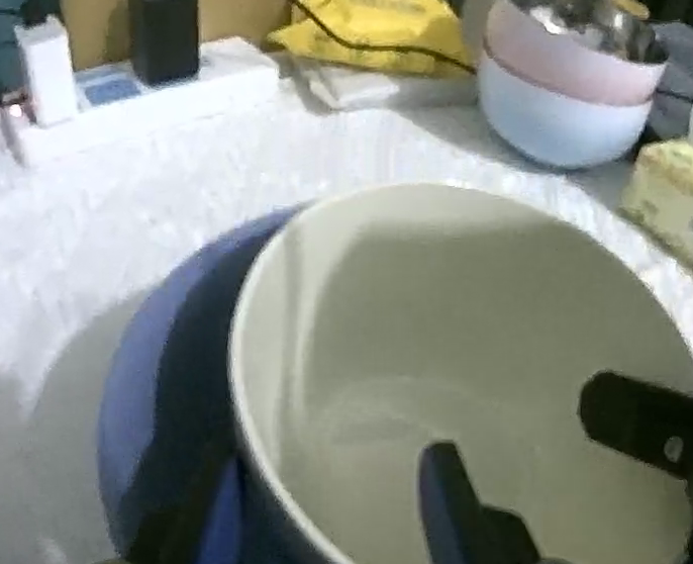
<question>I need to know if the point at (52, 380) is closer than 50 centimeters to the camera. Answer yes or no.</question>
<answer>yes</answer>
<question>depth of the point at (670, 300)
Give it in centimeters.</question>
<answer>30.9</answer>
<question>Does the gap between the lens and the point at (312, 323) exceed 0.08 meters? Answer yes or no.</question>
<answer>yes</answer>
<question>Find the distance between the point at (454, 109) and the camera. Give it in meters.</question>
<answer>0.442</answer>
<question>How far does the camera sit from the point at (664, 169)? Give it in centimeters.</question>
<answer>32.4</answer>
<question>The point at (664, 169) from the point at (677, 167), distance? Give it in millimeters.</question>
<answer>8</answer>
